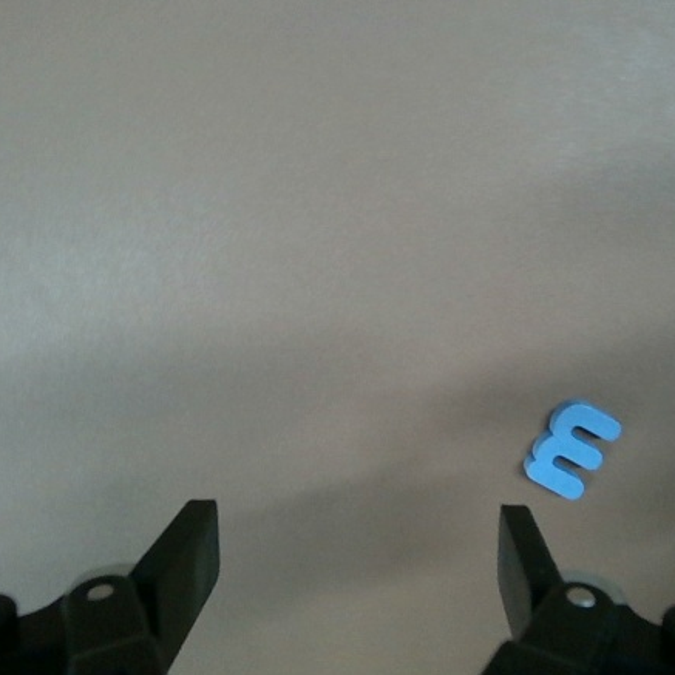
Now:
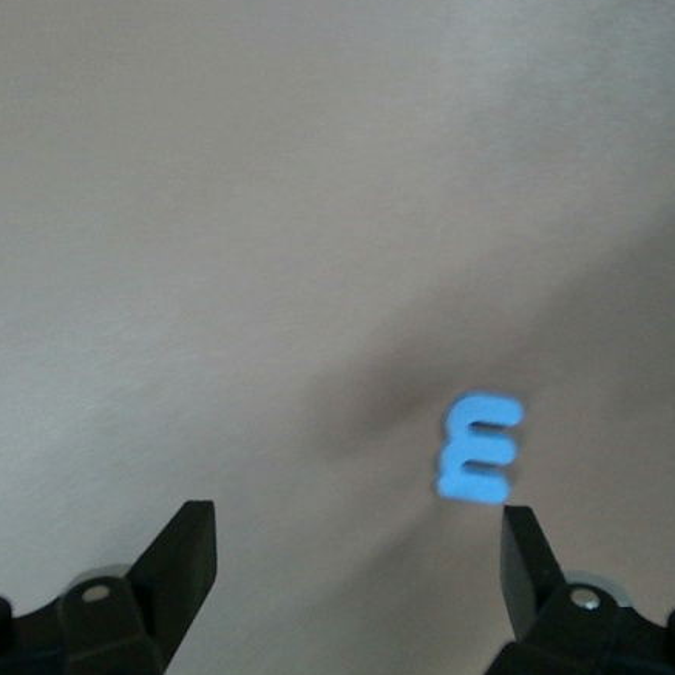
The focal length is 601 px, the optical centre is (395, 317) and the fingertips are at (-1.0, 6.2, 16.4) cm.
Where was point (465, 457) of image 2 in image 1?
[557, 452]
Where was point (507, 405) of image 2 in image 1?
[610, 420]
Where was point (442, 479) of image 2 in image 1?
[532, 464]
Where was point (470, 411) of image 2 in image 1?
[577, 416]
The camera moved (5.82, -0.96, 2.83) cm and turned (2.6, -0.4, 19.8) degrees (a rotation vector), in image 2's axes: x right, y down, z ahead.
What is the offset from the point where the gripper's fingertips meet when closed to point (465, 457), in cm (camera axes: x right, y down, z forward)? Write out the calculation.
Same point in image 1: (557, 452)
Lens distortion: small
With the camera's turn undone = (557, 452) rotated by (-2.6, 0.4, -19.8) degrees = (604, 416)
Disparity in x = 604 - 465 = 139 px
Pixels from centre = 604 - 395 = 209 px
Depth = (focal length * move right - pixels from centre * move ahead) / disparity = (601 * 5.82 - 209 * 2.83) / 139 = (3497.82 - 591.47) / 139 = 2906.35 / 139 = 20.9 cm
Right of the camera = (x - centre x) * depth / focal length = (465 - 395) * 20.9 / 601 = 2.4 cm
Down from the camera = (y - centre y) * depth / focal length = (457 - 317) * 20.9 / 601 = 4.9 cm
From the fingertips = (right, down, depth) - fingertips = (2.4, 4.9, 20.9) - (-1.0, 6.2, 16.4) = (3.4, -1.3, 4.5) cm
Between the fingers? no
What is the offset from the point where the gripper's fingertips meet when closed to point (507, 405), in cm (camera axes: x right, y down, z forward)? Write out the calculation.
Same point in image 1: (610, 420)
Lens distortion: small
With the camera's turn undone = (610, 420) rotated by (-2.6, 0.4, -19.8) degrees = (643, 367)
Disparity in x = 643 - 507 = 136 px
Pixels from centre = 643 - 395 = 248 px
Depth = (focal length * move right - pixels from centre * move ahead) / disparity = (601 * 5.82 - 248 * 2.83) / 136 = (3497.82 - 701.84) / 136 = 2795.98 / 136 = 20.6 cm
Right of the camera = (x - centre x) * depth / focal length = (507 - 395) * 20.6 / 601 = 3.8 cm
Down from the camera = (y - centre y) * depth / focal length = (405 - 317) * 20.6 / 601 = 3.0 cm
From the fingertips = (right, down, depth) - fingertips = (3.8, 3.0, 20.6) - (-1.0, 6.2, 16.4) = (4.8, -3.2, 4.2) cm
Between the fingers? no
